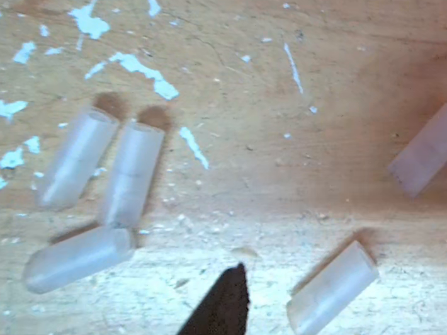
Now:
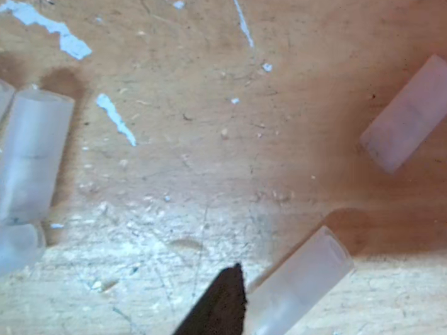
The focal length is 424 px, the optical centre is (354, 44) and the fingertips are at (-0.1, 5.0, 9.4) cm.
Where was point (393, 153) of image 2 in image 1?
[412, 182]
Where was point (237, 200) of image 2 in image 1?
[285, 217]
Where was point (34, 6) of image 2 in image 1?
[137, 57]
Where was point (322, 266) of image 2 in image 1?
[354, 275]
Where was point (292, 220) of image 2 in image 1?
[330, 235]
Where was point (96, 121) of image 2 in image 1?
[178, 148]
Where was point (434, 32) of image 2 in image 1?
out of view
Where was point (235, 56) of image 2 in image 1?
[288, 100]
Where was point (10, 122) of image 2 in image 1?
[116, 147]
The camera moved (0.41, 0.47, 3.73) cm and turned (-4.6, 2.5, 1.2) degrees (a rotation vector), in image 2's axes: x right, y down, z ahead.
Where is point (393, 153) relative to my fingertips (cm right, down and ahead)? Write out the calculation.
Same point in image 1: (412, 182)
Lens distortion: small, but non-square pixels can throw off triangulation
Depth ≈ 13.0 cm
Right of the camera ≈ 1.2 cm
Down from the camera ≈ 3.1 cm
Offset = (right, down, depth) − fingertips = (1.2, 3.1, 13.0) − (-0.1, 5.0, 9.4) = (1.3, -1.9, 3.6) cm
Is that point where the fingertips would close? no
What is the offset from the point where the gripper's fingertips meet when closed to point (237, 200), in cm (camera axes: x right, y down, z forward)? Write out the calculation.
Same point in image 1: (285, 217)
Lens distortion: small
With the camera's turn undone = (285, 217) rotated by (4.6, -2.5, -1.2) degrees = (271, 181)
Shift in x = 271 − 237 = 34 px
Pixels from centre = 271 − 354 = -83 px
Depth = (focal length × move right − pixels from centre × move ahead) ÷ shift = (424 × 0.41 − (-83) × 3.73) ÷ 34 = (173.84 − (-309.59)) ÷ 34 = 483.43 ÷ 34 = 14.2 cm
Right of the camera ≈ -4.0 cm
Down from the camera ≈ 4.9 cm
Offset = (right, down, depth) − fingertips = (-4.0, 4.9, 14.2) − (-0.1, 5.0, 9.4) = (-3.9, -0.1, 4.8) cm
Is that point where the fingertips would close? no
